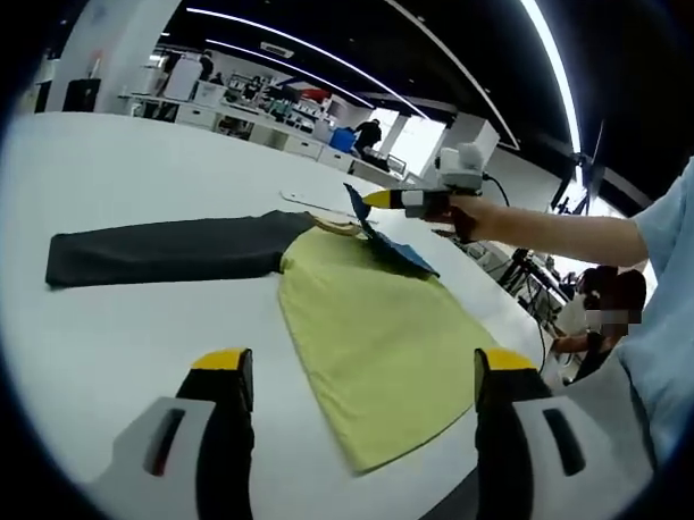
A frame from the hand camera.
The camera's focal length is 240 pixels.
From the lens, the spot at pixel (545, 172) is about 3419 mm away.
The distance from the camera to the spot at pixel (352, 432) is 157 mm.
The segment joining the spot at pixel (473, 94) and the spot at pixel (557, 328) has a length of 3896 mm.
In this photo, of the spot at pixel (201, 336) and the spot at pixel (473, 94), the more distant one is the spot at pixel (473, 94).
